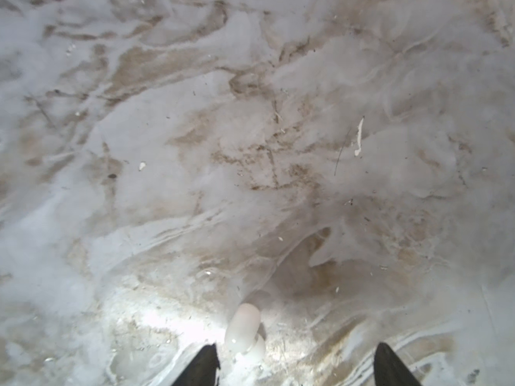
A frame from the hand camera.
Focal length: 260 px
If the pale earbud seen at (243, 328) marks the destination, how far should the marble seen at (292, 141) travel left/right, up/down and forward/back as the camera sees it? left 0.025 m, then down 0.091 m, then back 0.001 m
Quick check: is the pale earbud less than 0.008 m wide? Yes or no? no
